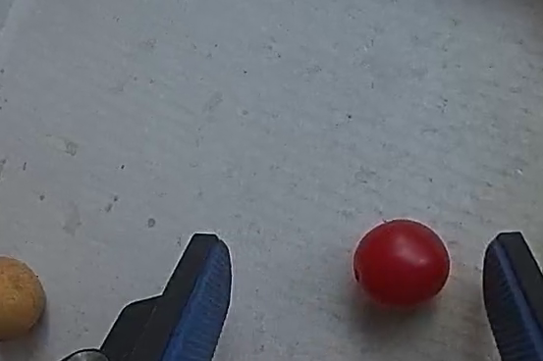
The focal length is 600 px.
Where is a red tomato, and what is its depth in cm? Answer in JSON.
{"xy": [399, 261], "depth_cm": 12.1}
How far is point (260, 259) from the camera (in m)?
0.14
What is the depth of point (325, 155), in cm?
14.8
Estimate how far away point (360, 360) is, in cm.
13.4
